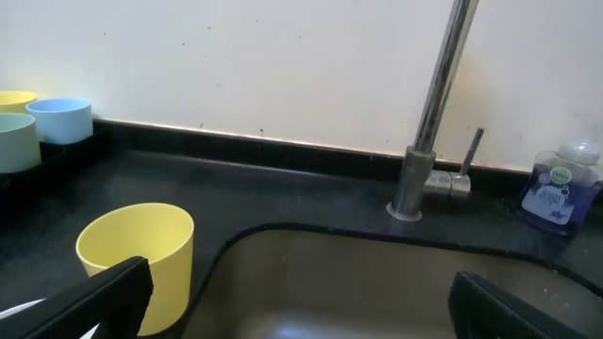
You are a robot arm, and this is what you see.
From the jaws, the faucet is off to the right as seen in the photo.
The horizontal direction the yellow cup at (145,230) must move in the image to reach the faucet is right.
versus the faucet, the yellow cup in camera depth: closer
